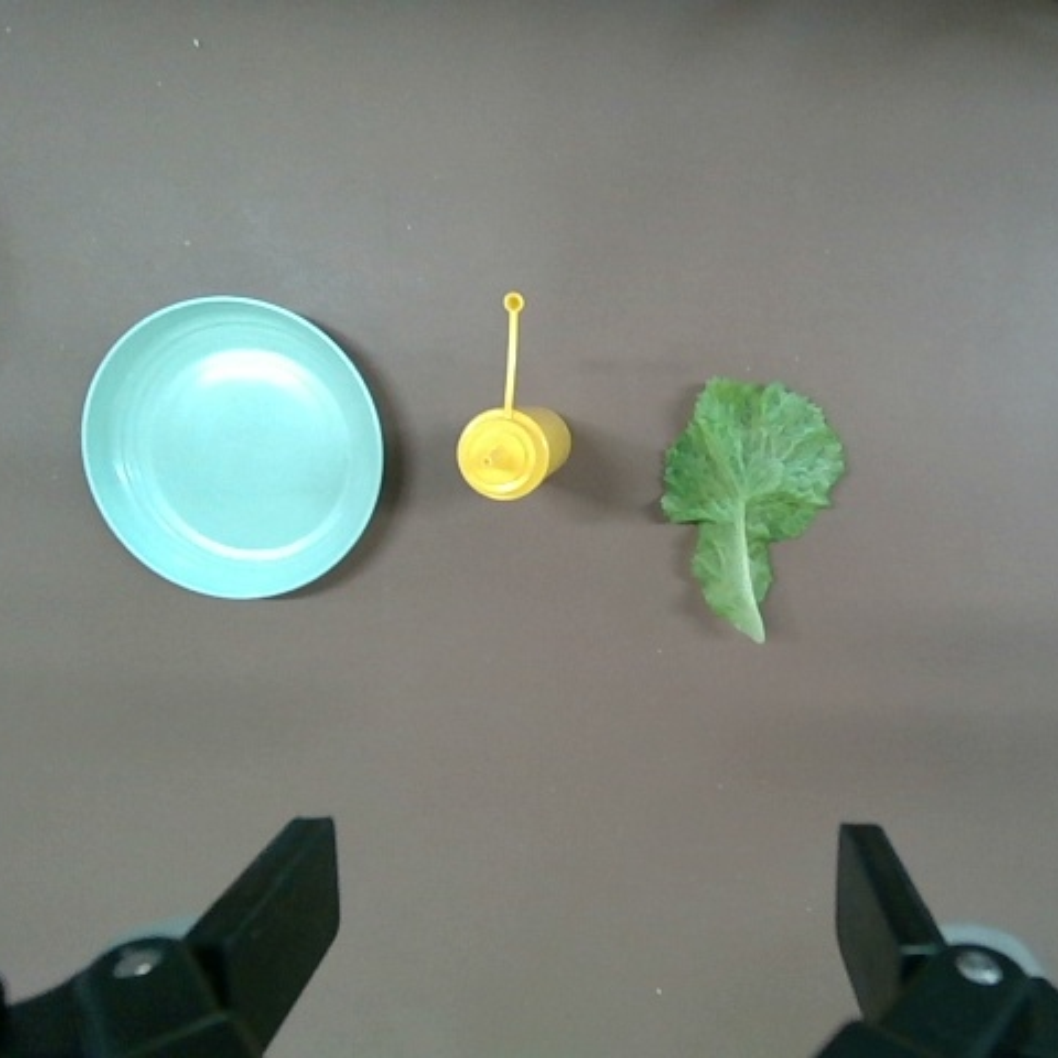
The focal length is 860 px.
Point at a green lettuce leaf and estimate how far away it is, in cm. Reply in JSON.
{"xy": [757, 463], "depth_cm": 56.7}
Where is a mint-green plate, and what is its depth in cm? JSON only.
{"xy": [232, 428], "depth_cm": 57.3}
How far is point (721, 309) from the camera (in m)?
0.57
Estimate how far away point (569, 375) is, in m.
0.58
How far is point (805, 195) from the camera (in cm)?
56.1
